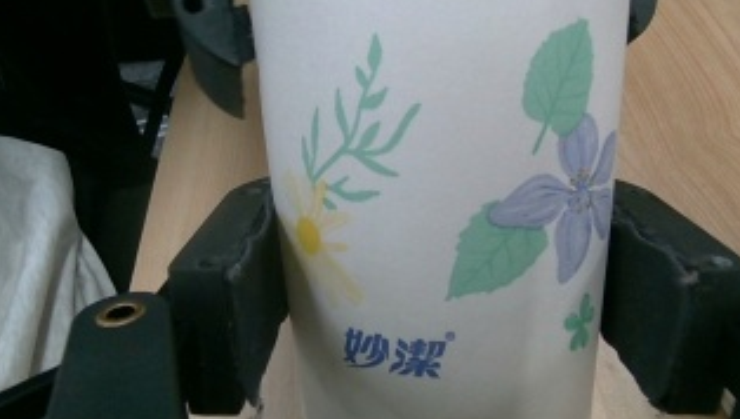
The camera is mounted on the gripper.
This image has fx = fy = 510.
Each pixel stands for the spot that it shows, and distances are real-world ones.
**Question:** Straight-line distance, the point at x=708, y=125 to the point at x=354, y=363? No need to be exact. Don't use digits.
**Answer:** Two hundred forty-one millimetres.

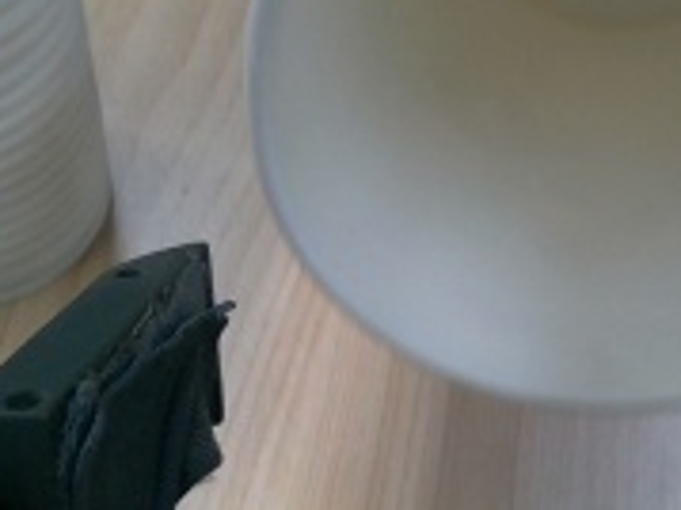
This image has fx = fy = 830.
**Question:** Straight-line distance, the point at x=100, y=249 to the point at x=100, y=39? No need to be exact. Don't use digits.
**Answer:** Seventy-six millimetres.

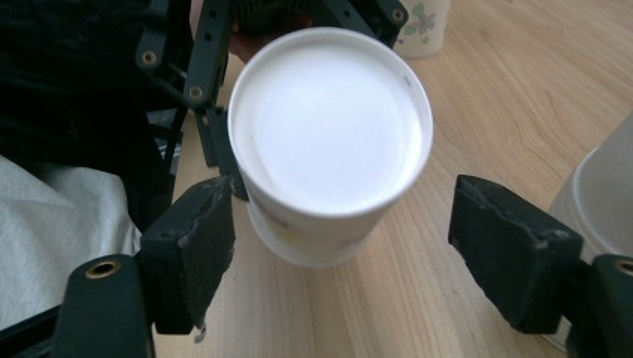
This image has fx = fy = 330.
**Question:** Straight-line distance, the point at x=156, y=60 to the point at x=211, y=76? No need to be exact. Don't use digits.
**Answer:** Twenty-four millimetres.

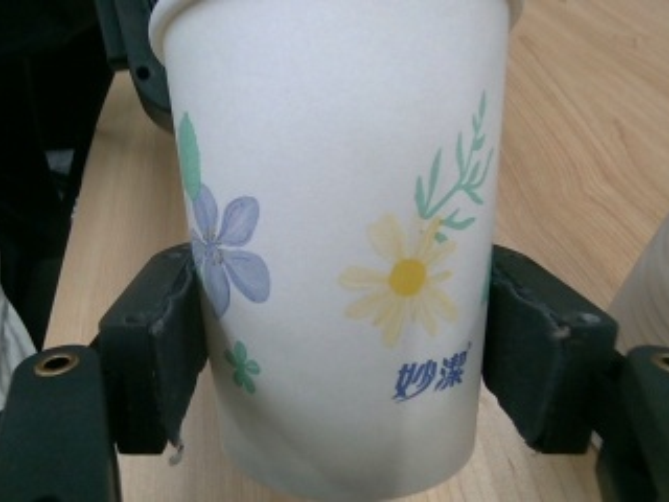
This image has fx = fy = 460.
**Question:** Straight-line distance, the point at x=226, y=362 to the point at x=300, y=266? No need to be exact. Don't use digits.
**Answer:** Twenty-five millimetres.

